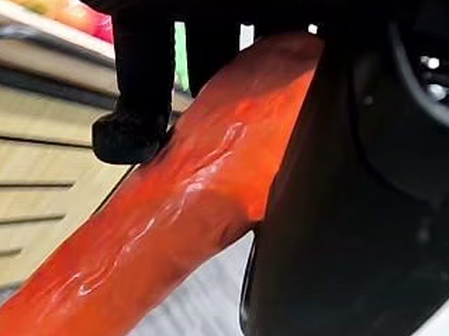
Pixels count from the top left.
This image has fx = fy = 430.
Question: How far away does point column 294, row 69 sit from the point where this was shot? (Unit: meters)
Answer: 0.11 m

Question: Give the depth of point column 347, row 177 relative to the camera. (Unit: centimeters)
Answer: 6 cm

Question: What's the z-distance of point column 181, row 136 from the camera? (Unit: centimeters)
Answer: 12 cm

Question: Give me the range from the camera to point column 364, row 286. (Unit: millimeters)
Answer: 73 mm

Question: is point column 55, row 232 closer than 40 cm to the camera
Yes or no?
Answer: no

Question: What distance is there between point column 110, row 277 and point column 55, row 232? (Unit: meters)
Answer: 0.86 m

